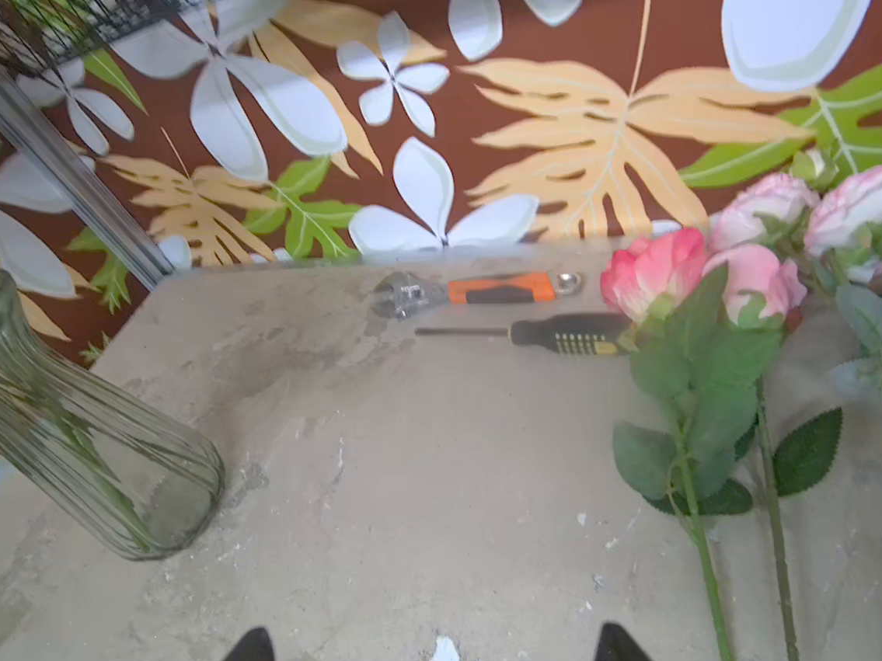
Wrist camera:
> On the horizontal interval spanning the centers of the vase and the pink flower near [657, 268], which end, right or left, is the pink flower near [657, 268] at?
Right
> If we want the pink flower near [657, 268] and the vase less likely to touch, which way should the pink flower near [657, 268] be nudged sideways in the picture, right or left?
Right
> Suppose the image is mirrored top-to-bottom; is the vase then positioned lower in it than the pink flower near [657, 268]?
No
